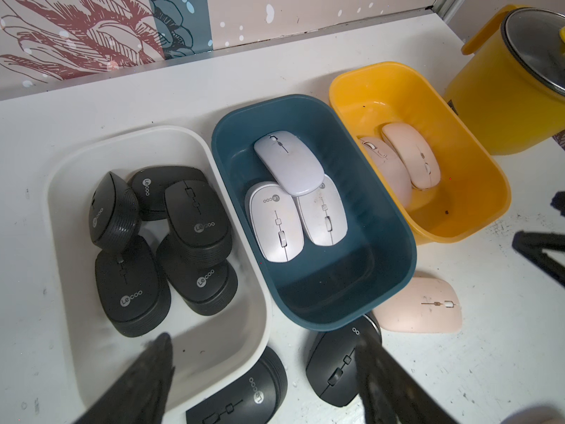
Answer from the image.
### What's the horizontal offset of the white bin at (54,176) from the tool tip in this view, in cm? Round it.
Left by 20 cm.

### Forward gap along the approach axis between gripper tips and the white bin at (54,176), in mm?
Approx. 157 mm.

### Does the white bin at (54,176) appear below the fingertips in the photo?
No.

